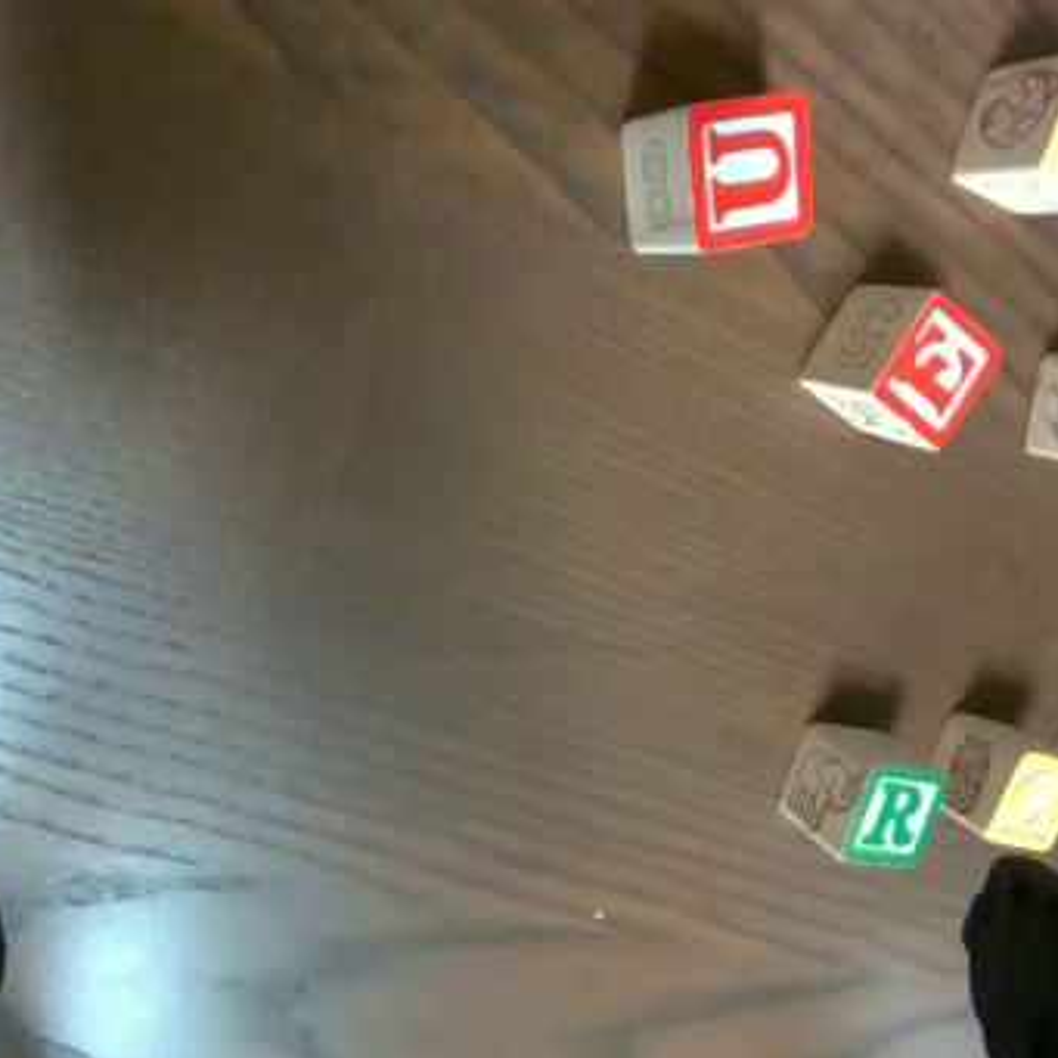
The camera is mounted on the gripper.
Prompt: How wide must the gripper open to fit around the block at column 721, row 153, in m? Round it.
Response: To grasp the block at column 721, row 153, the gripper must open about 0.04 m.

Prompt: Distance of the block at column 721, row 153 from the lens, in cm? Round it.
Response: The estimated depth of the block at column 721, row 153 from the camera is 21 cm.

